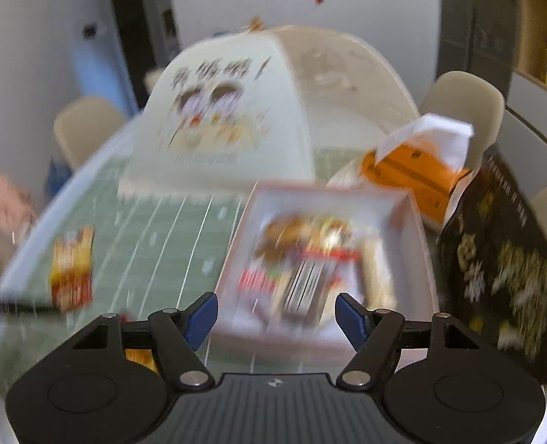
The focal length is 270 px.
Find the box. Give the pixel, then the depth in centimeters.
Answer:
column 415, row 241, 27.4cm
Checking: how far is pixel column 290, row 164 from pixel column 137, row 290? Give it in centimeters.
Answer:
27.5cm
